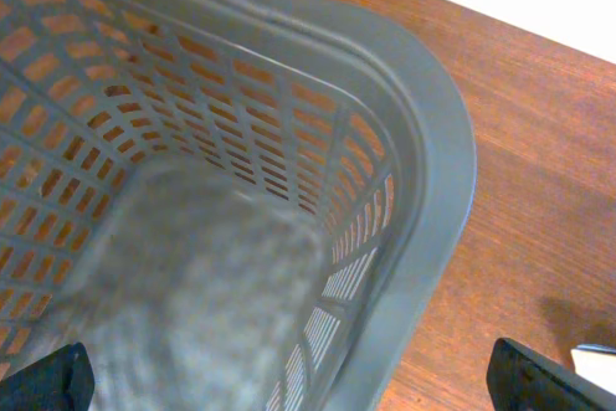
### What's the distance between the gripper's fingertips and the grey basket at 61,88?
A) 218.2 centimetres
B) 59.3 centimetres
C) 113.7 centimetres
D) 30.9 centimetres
D) 30.9 centimetres

